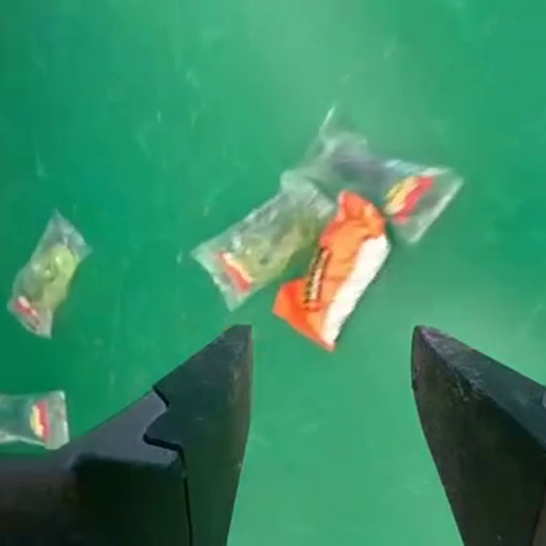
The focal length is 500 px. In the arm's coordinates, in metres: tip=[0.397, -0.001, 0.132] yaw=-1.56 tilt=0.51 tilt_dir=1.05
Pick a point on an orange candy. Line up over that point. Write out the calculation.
Orange candy: pixel (332, 285)
Going straight down, the gripper lands at: (446, 284)
Gap right in the image ≈ -0.046 m
Gap up in the image ≈ -0.002 m
Image right, in the arm's axes = (cos(yaw), sin(yaw)) = (cos(-1.56), sin(-1.56)) = (0.011, -1.000)
Image up, in the arm's axes = (-sin(yaw), cos(yaw)) = (1.000, 0.011)
Move = gap right × image right + gap up × image up = -0.046 × (0.011, -1.000) + (-0.002) × (1.000, 0.011) = (-0.003, 0.046) m
Goal = tip + move = (0.397, -0.001) + (-0.003, 0.046) = (0.394, 0.045) m
Distance to move = √((-0.003)² + 0.046²) = 0.046 m
Lined up before moving (within 0.02 m)? 0.046 ≥ 0.02, so no
